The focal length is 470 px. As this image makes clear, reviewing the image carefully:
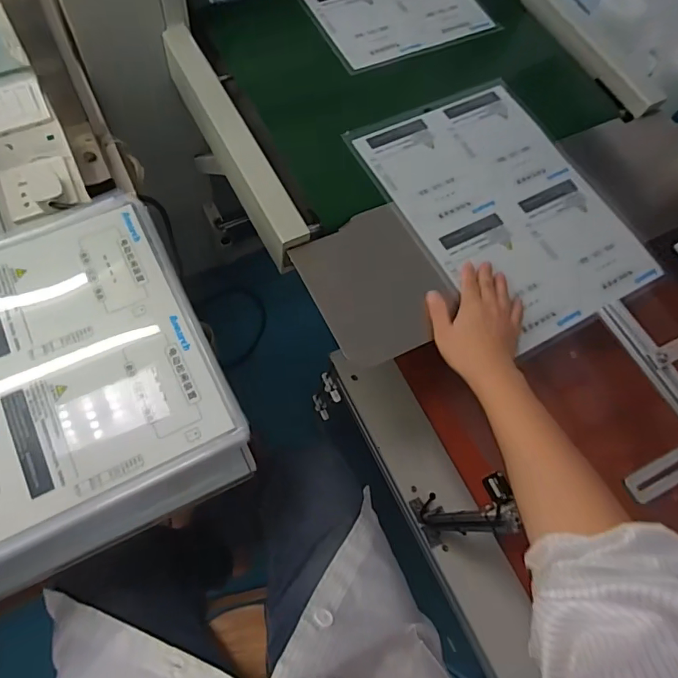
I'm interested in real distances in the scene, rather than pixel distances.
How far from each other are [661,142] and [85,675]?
1148 mm

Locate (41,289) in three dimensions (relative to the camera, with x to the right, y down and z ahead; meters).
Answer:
(-0.299, -0.049, 0.441)

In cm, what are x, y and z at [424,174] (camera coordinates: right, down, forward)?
(11.4, -23.1, 67.6)

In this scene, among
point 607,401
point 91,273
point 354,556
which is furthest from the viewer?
point 607,401

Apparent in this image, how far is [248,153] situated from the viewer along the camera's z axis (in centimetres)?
61.5

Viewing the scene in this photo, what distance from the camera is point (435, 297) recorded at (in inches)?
22.85

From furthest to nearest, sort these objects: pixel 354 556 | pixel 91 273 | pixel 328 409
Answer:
1. pixel 328 409
2. pixel 354 556
3. pixel 91 273

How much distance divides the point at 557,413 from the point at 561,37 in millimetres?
647

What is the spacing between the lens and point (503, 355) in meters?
0.516

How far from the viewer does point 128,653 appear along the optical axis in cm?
45.6

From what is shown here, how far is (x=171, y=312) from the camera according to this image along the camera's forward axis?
1.464 ft

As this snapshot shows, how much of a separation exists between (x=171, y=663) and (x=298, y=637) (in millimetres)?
123

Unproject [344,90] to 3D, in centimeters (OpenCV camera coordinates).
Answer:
(0.3, -45.9, 87.2)

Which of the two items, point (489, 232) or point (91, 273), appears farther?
point (489, 232)

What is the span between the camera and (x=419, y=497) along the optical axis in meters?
0.808

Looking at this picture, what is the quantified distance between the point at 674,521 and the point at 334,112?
0.849 m

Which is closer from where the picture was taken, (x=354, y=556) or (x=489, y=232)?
(x=354, y=556)

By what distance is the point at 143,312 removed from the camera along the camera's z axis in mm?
446

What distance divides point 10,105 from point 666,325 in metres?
1.070

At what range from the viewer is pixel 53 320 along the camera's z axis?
1.405 ft

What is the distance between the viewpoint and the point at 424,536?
2.641ft

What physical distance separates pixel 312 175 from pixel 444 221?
15.57 inches

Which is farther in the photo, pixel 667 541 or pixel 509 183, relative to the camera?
pixel 509 183
